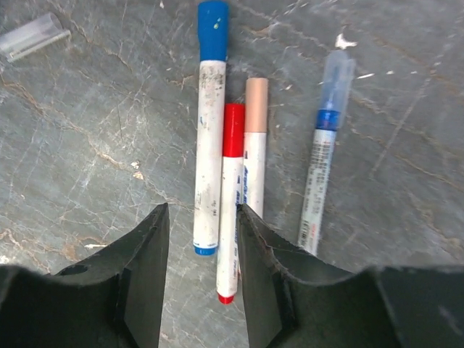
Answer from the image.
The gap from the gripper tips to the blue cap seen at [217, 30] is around 0.096 meters.
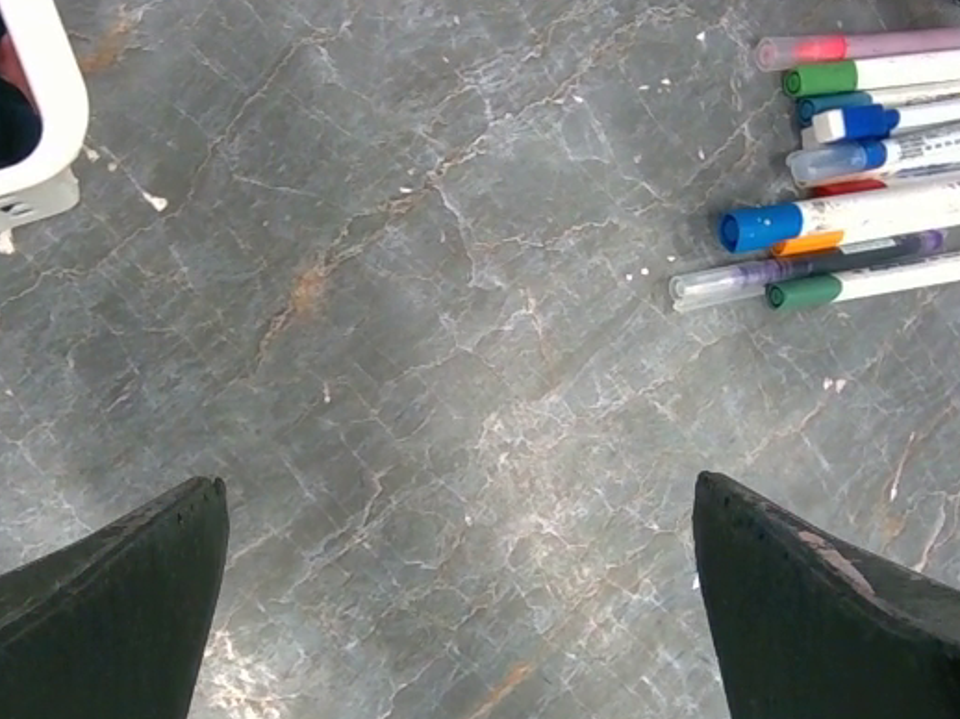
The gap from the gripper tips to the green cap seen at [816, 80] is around 0.279 meters.
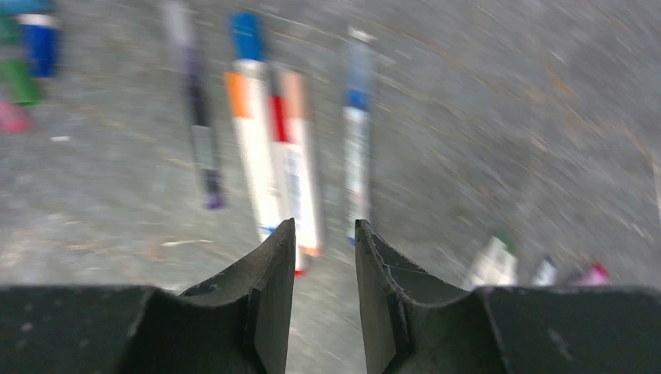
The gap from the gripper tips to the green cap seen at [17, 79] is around 0.248 meters.
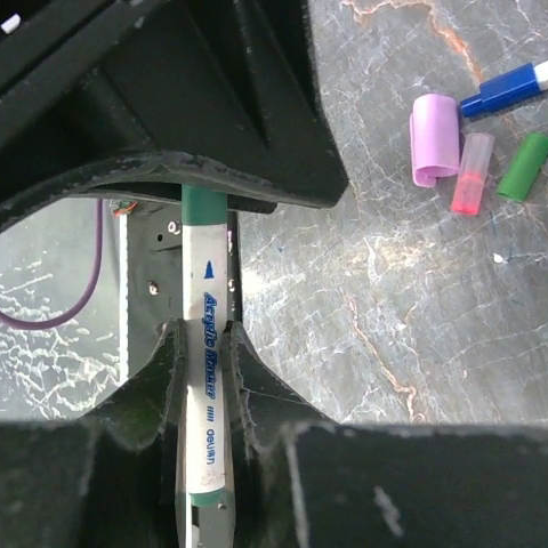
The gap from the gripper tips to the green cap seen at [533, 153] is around 0.182 meters.
